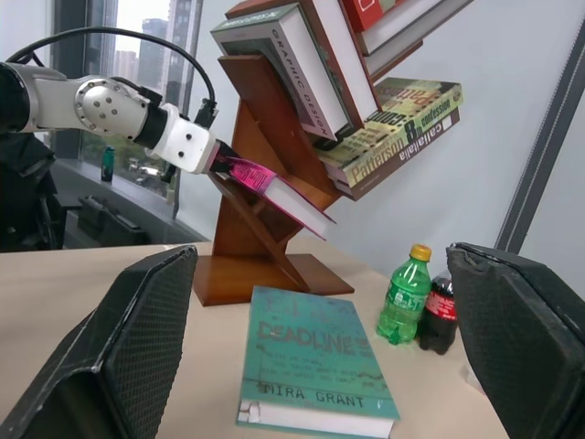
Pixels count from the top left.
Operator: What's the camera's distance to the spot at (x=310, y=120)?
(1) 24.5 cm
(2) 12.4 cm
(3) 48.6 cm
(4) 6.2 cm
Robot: 3
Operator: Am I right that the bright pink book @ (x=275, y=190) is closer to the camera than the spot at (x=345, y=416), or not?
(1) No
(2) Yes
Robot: 1
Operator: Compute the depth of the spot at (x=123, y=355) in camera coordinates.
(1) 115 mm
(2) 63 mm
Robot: 2
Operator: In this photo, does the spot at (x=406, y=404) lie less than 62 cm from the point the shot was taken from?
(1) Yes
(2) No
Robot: 1
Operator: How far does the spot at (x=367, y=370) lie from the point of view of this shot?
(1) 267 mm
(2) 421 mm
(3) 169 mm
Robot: 2
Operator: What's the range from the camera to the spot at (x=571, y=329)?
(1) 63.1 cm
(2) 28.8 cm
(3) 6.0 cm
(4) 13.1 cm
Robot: 3
